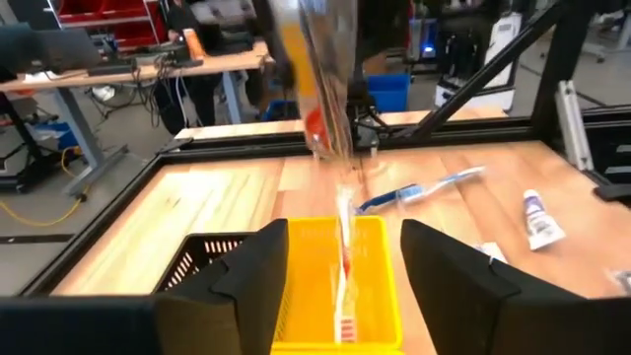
Move the jaws to point at the yellow basket at pixel (303, 334): how far each way? Tell me briefly.
Translate 2.5 cm left and 18.4 cm down.
How much more forward travel do the fingers need to be level with the yellow basket at pixel (303, 334)? Tell me briefly.
13.6 cm ahead.
